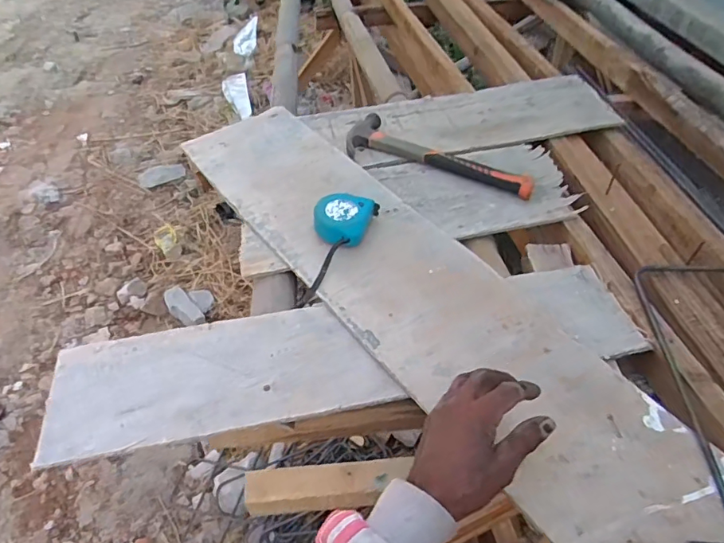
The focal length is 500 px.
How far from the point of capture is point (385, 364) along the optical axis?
574 mm

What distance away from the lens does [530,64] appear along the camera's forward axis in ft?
3.75

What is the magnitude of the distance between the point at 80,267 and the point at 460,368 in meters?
2.06

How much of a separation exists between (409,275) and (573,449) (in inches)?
11.00

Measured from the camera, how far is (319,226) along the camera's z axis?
694 millimetres

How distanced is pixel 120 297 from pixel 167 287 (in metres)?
0.19

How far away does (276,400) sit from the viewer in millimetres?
552

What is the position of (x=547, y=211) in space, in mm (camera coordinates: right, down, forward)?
(279, -90, 759)

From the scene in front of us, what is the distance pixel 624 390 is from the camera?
1.811 feet

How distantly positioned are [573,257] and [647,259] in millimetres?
95

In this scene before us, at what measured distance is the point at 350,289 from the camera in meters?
0.65

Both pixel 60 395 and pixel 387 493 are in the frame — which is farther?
pixel 60 395

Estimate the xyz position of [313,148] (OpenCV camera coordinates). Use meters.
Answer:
(-0.084, -0.213, 0.875)

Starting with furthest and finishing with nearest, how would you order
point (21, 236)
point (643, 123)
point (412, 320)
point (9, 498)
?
point (21, 236), point (9, 498), point (643, 123), point (412, 320)

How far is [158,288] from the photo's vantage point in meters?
2.04

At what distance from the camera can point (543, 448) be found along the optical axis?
19.58 inches

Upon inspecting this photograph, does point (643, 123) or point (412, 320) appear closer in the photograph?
point (412, 320)

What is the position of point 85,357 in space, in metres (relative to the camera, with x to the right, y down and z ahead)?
(-0.323, 0.101, 0.589)

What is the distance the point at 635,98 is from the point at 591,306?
2.401ft

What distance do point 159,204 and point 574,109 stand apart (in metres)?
2.01

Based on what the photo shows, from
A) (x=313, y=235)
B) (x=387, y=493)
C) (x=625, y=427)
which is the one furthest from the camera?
(x=313, y=235)

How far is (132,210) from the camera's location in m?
2.40

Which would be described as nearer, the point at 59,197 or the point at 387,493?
the point at 387,493
